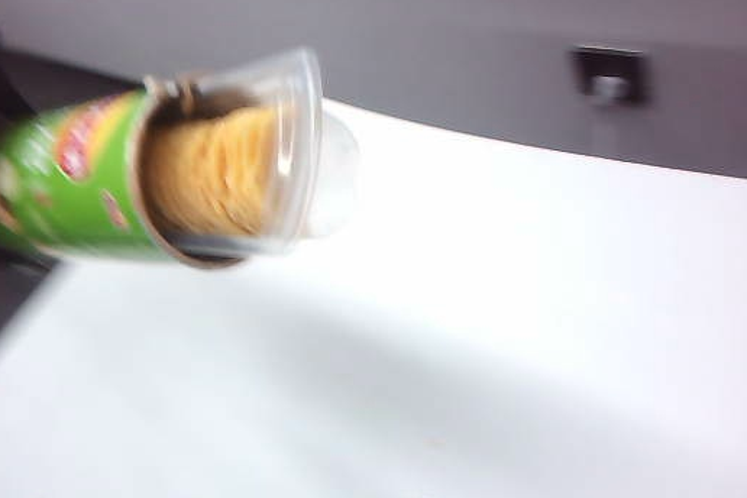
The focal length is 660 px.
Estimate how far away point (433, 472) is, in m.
0.37
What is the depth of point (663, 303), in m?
0.36
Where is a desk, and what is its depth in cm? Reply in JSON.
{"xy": [501, 345], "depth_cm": 39.0}
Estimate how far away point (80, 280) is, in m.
0.64
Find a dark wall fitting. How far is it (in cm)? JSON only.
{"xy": [610, 73], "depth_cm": 87.0}
